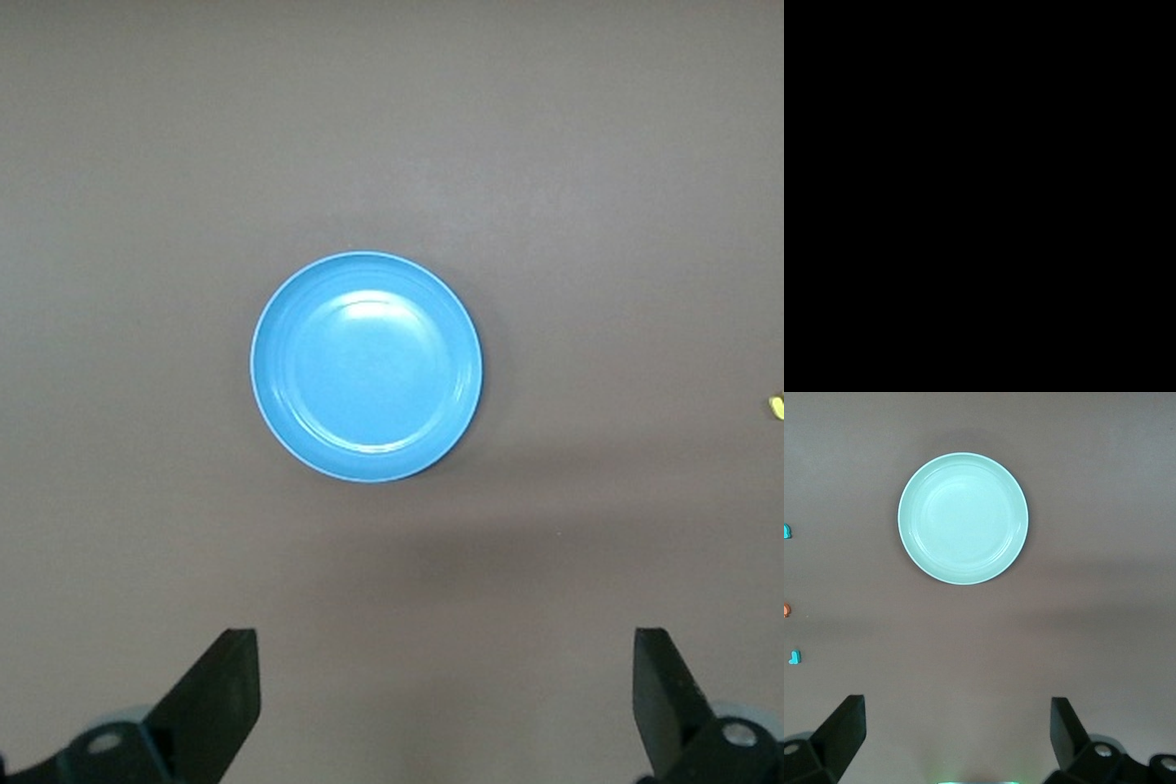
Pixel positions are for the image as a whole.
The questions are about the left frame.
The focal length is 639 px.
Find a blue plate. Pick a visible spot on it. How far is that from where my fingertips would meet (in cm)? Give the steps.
Where the fingertips would meet: pixel (448, 642), depth ≈ 16.4 cm
Blue plate: pixel (366, 364), depth ≈ 56.1 cm
Ahead = object depth - fingertip depth = 56.1 - 16.4 = 39.7 cm
Right of the fingertips ≈ -9.6 cm
Down from the fingertips ≈ -9.5 cm
Total distance = sqrt(ahead^2 + right^2 + down^2) = sqrt(39.7^2 + (-9.6)^2 + (-9.5)^2) = 41.9 cm
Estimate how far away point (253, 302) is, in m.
0.560
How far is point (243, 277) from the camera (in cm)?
55.7
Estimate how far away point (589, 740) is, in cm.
61.6
